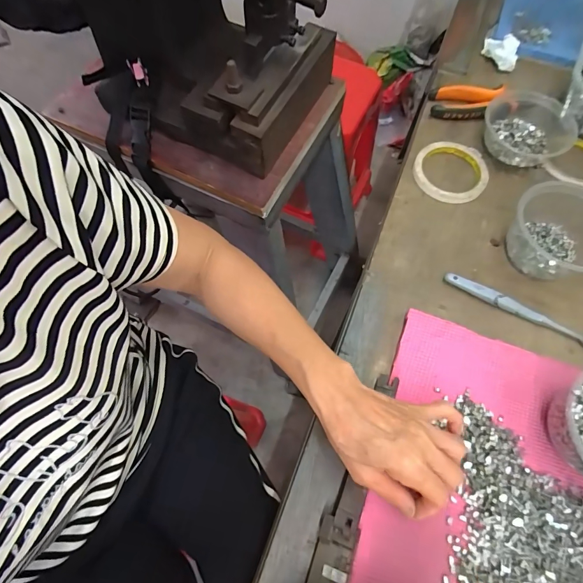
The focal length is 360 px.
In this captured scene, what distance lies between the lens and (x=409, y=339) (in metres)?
0.386

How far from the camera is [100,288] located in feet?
0.855

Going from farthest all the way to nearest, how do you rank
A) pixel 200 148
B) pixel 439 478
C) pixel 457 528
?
1. pixel 200 148
2. pixel 457 528
3. pixel 439 478

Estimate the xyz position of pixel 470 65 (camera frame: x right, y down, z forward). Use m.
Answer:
(0.287, -0.360, 0.593)

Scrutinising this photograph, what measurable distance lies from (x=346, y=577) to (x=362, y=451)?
11.0 cm

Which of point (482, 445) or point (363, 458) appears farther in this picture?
point (482, 445)

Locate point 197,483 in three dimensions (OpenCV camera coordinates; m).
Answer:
(-0.129, 0.265, 0.479)

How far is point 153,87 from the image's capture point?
1.767 ft

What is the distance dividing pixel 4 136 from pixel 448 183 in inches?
18.86

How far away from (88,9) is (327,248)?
75.8 centimetres

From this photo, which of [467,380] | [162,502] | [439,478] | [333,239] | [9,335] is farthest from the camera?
[333,239]

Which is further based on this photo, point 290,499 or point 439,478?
point 290,499

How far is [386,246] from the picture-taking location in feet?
1.472

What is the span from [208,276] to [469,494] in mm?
321

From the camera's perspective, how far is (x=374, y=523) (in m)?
0.317

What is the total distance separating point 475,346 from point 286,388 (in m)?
0.737

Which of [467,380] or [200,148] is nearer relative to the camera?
[467,380]

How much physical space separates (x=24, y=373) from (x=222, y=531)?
372 millimetres

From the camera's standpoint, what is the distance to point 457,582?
295 mm

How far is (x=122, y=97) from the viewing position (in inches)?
21.66

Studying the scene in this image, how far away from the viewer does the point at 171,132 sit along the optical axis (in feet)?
1.787

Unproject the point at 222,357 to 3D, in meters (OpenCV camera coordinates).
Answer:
(-0.219, 0.211, 1.125)

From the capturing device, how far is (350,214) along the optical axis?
0.925m
